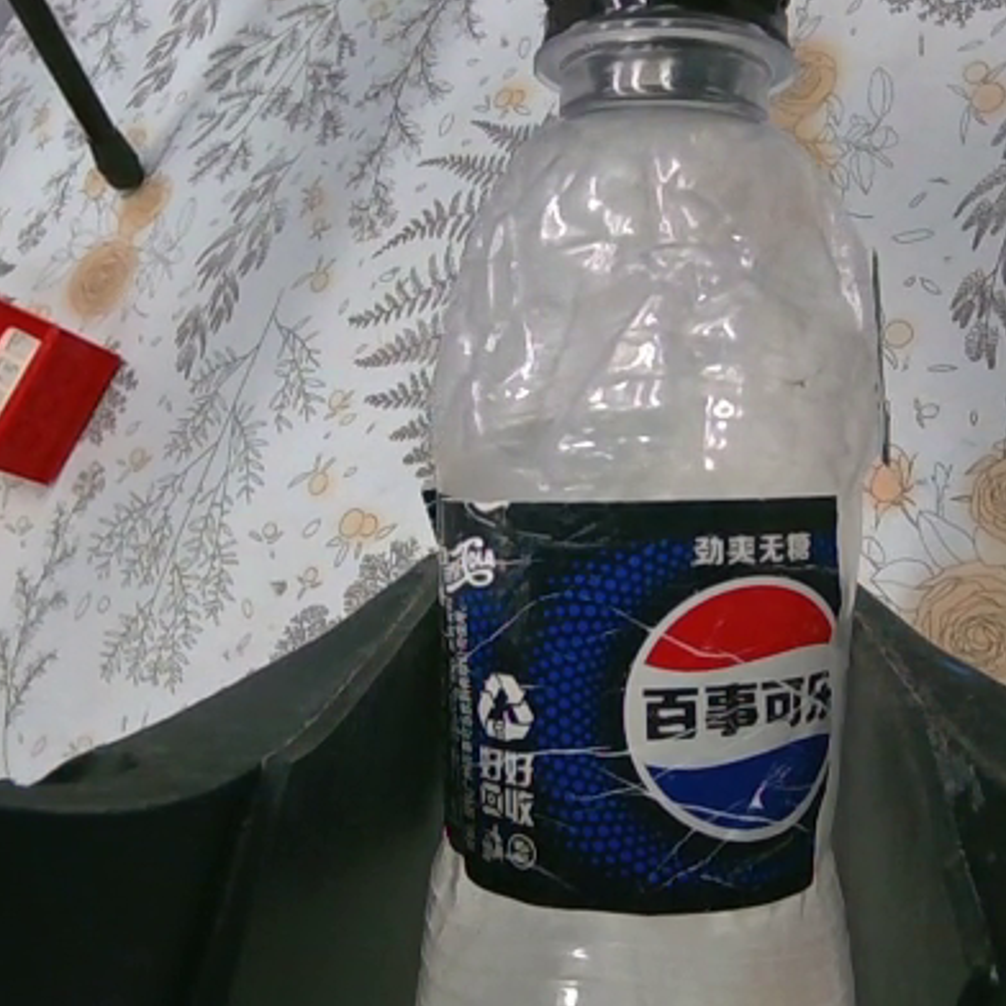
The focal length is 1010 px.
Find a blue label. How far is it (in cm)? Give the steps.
Position in the image: (647, 663)
Endpoints: (637, 504), (637, 912)
Apparent span = 912 − 504 = 408 px
True span ≈ 3.9 cm
Depth = focal length × true span ÷ apparent span = 1010 × 3.9 ÷ 408 = 9.7 cm
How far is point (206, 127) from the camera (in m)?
0.466
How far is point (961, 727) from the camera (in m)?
0.085
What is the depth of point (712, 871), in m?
0.098
